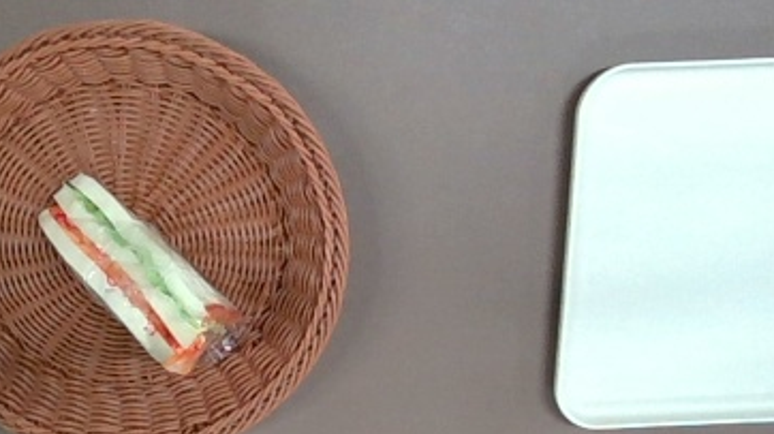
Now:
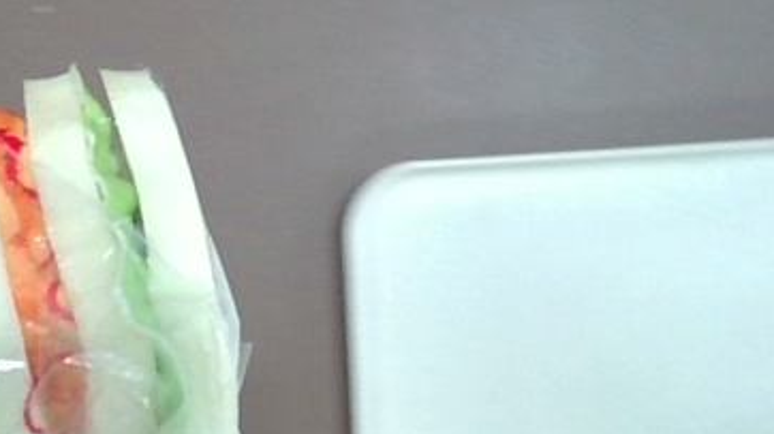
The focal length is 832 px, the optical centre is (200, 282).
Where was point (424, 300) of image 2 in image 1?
[623, 161]
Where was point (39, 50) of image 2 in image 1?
out of view
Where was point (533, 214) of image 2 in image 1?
[705, 102]
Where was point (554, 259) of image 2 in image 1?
[715, 134]
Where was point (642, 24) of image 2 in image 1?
out of view
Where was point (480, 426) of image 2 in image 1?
[648, 248]
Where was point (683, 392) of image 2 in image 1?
out of view
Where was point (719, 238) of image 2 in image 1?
out of view
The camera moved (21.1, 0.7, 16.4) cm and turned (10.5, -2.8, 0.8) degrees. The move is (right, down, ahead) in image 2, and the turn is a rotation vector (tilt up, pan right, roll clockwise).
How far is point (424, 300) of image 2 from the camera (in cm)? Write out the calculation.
Same point in image 1: (623, 161)
Lens distortion: small
With the camera's turn undone = (623, 161) rotated by (-10.5, 2.8, -0.8) degrees = (670, 307)
Disparity in x = 670 - 424 = 246 px
Pixels from centre = 670 - 200 = 470 px
Depth = (focal length × move right - pixels from centre × move ahead) / disparity = (832 × 21.1 - 470 × 16.4) / 246 = (17555.2 - 7708) / 246 = 9847.2 / 246 = 40.0 cm
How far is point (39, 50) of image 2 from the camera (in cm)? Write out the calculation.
Same point in image 1: out of view, so can't triangulate
Estimated depth ≈ 39.6 cm
